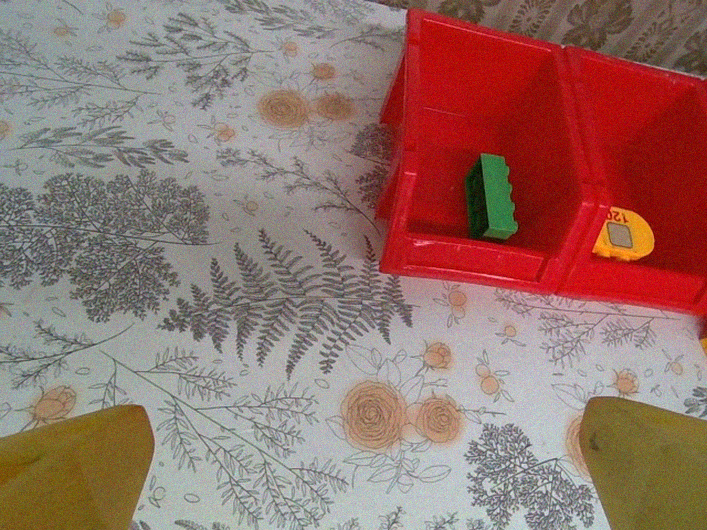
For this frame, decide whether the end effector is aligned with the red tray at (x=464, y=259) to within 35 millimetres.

No.

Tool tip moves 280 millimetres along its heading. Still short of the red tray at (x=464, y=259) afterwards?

No.

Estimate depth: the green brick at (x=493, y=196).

301 millimetres.

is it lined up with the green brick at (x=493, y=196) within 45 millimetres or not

No.

